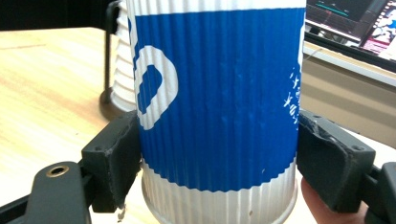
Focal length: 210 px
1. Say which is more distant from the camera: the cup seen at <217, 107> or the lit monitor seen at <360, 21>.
The lit monitor
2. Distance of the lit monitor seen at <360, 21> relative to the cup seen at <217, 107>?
193.0cm
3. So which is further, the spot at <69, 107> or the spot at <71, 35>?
The spot at <71, 35>
